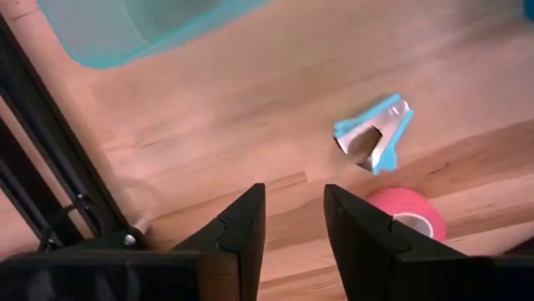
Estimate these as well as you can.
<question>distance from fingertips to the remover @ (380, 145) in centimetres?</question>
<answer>11.0 centimetres</answer>
